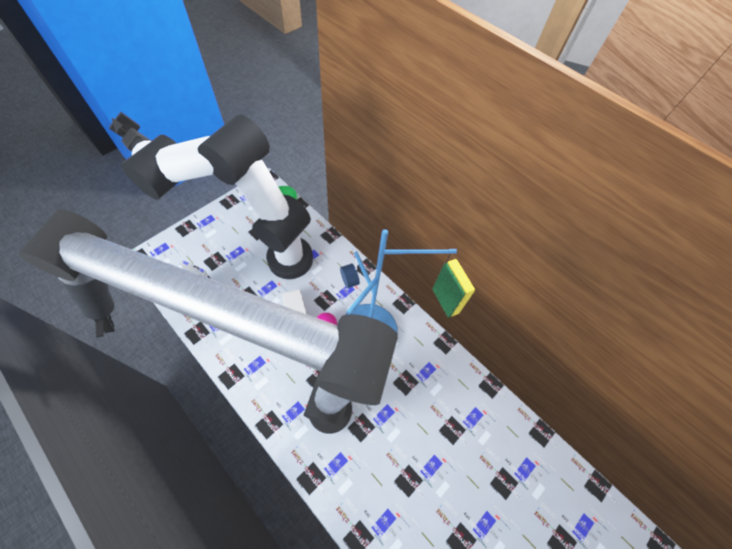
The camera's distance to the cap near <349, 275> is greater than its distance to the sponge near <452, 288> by 8.5 inches.
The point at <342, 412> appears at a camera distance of 30.2 inches.
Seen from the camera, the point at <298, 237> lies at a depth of 38.5 inches.
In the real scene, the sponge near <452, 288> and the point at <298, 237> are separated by 18.4 inches, point to point.
